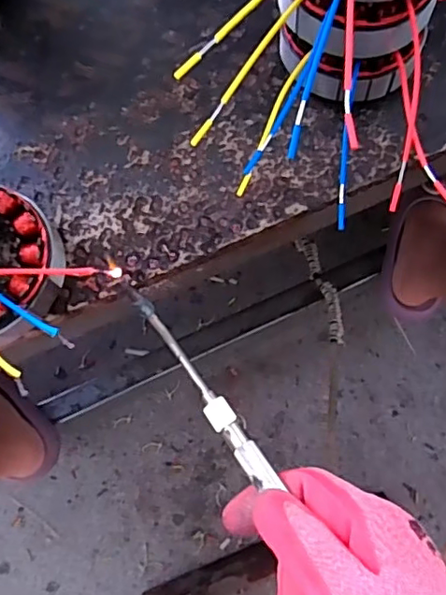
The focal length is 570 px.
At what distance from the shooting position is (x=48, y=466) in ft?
2.28

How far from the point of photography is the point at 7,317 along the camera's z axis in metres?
0.30

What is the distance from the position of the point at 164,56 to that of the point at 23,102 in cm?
9.5

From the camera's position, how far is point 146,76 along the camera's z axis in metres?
0.36

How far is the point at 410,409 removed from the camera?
840 millimetres

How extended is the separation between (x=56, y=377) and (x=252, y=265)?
0.35 meters

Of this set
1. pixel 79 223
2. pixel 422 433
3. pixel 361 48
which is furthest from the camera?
pixel 422 433

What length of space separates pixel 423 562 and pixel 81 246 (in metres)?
0.24

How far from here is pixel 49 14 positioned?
0.38 meters

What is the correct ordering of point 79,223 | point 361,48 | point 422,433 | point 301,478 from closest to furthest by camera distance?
1. point 301,478
2. point 361,48
3. point 79,223
4. point 422,433

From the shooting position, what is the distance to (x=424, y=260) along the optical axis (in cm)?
62.6

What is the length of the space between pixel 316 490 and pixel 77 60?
0.30 m

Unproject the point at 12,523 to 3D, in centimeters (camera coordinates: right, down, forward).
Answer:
(-29.7, 31.8, 84.9)

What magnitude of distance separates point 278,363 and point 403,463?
0.23m

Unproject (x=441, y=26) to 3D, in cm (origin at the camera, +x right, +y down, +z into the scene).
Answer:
(14.6, -18.1, 36.0)

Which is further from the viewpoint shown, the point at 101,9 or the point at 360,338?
the point at 360,338

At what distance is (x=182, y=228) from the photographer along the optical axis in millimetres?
336

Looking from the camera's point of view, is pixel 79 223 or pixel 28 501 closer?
pixel 79 223

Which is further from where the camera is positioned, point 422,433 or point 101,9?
point 422,433

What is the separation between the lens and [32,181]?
0.35m

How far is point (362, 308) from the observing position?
0.87m

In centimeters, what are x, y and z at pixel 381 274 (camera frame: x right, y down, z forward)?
(20.7, -3.0, 72.6)

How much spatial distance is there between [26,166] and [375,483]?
2.210 feet
